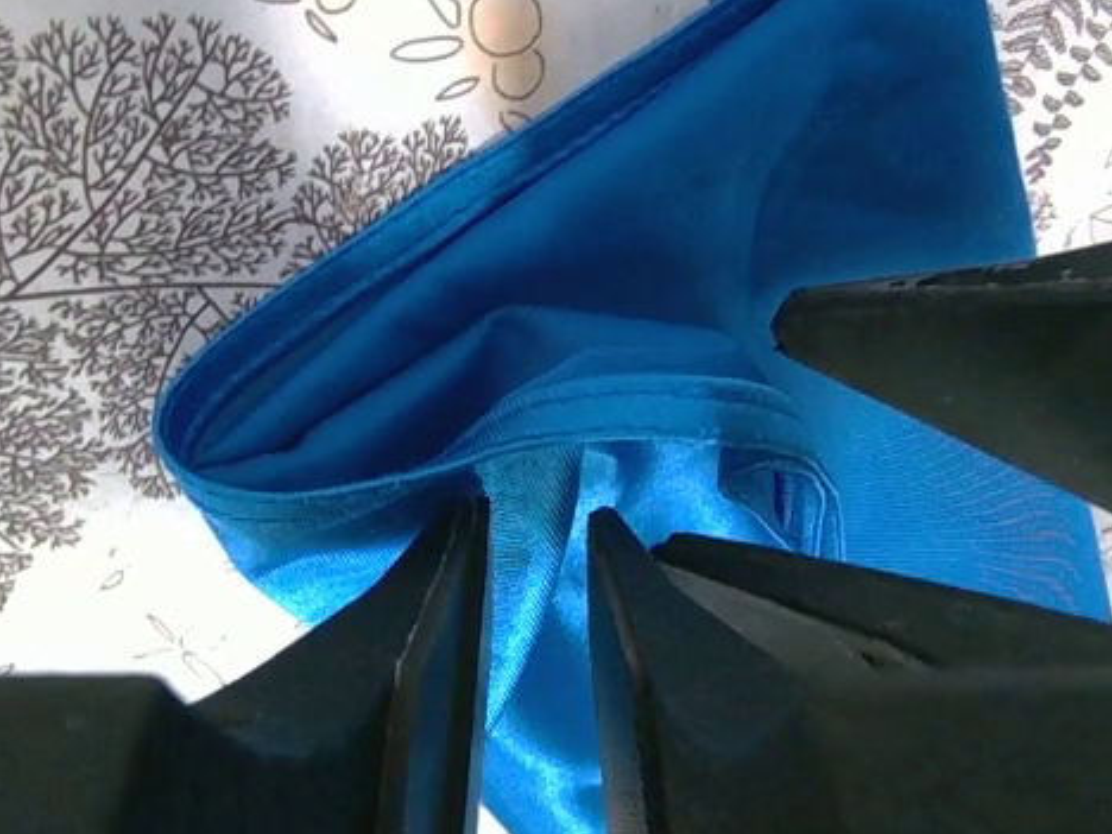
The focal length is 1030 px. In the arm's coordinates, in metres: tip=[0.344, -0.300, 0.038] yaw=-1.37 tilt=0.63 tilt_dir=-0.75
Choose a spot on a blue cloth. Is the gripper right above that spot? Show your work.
Blue cloth: at (516, 348)
Going straight down, the gripper lands at: (531, 517)
Error right in the picture ≈ 0.003 m
Error up in the picture ≈ 0.022 m
Picture right, in the arm's axes = (cos(yaw), sin(yaw)) = (cos(-1.37), sin(-1.37)) = (0.199, -0.980)
Picture up, in the arm's axes = (-sin(yaw), cos(yaw)) = (0.980, 0.199)
Move = error right * picture right + error up * picture up = 0.003 * (0.199, -0.980) + 0.022 * (0.980, 0.199) = (0.022, 0.001) m
Goal = tip + move = (0.344, -0.300) + (0.022, 0.001) = (0.366, -0.299) m
Length of the move = sqrt(0.022^2 + 0.001^2) = 0.022 m
Lined up (within 0.02 m)? 0.022 >= 0.02, so no
